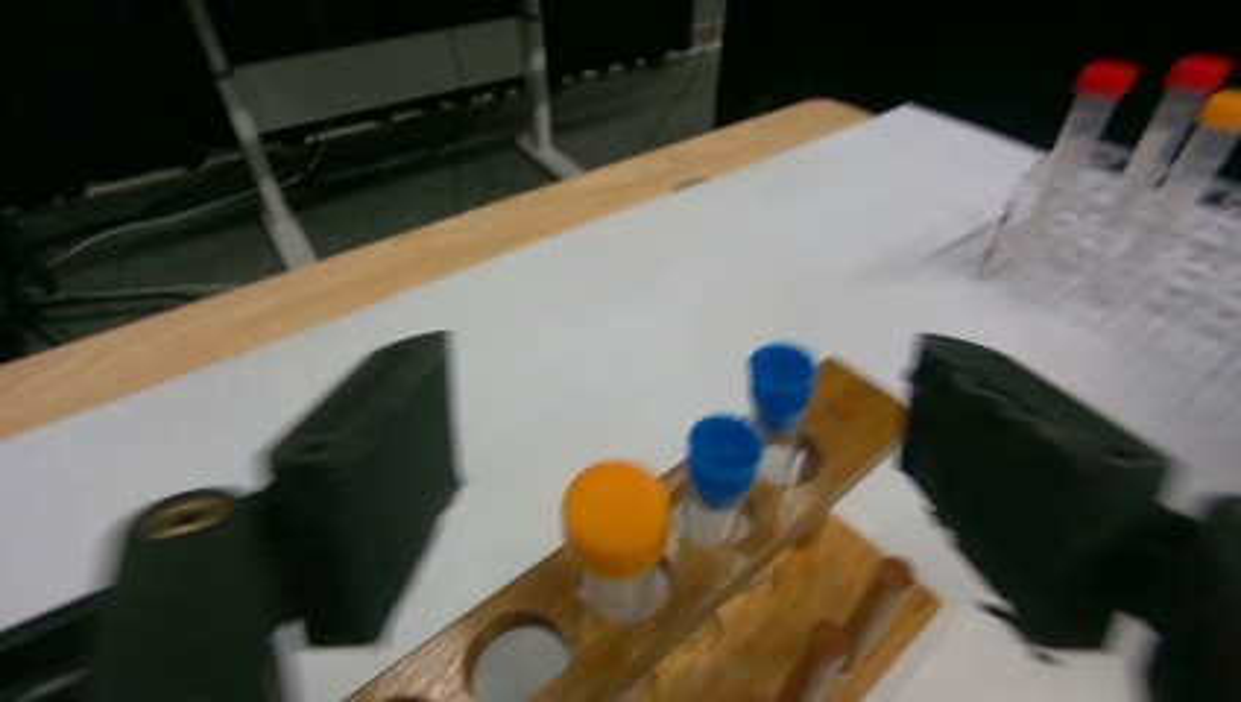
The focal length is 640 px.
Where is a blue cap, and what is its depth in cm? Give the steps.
Location: (727, 446)
Endpoints: (724, 416), (724, 507)
Size in the image = 507 − 416 = 91 px
Actual size ≈ 2.0 cm
Distance from the camera = focal length × actual size ÷ size in the image = 640 × 2.0 ÷ 91 = 14.1 cm
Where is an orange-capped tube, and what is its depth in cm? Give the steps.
Location: (619, 504)
Endpoints: (566, 541), (665, 541)
Size in the image = 665 − 566 = 99 px
Actual size ≈ 1.9 cm
Distance from the camera = focal length × actual size ÷ size in the image = 640 × 1.9 ÷ 99 = 12.3 cm
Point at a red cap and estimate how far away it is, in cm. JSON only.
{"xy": [1110, 74], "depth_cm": 30.7}
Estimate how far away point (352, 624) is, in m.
0.070
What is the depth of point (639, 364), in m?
0.335
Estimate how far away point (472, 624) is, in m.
0.144
